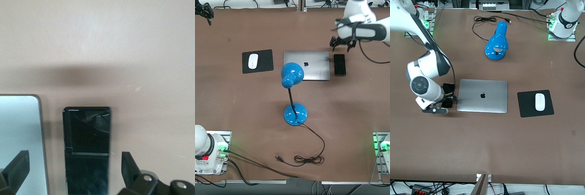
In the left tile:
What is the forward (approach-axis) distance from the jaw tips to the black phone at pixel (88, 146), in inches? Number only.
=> 2.9
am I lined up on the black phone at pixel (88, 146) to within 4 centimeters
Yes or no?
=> Yes
